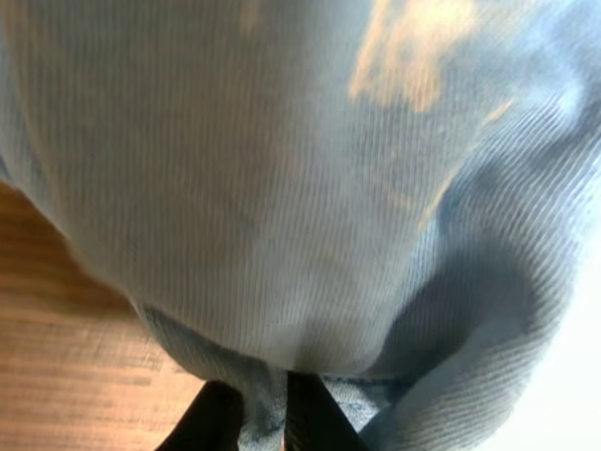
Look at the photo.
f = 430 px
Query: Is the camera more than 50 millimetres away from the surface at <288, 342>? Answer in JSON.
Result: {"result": true}
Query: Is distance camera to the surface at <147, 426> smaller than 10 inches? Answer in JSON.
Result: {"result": true}
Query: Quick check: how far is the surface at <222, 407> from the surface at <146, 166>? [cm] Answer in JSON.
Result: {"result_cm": 4.0}
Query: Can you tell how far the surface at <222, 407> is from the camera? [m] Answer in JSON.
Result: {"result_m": 0.068}
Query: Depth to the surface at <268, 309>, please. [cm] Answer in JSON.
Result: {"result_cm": 7.9}
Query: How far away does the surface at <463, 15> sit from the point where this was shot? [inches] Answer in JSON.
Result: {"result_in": 2.8}
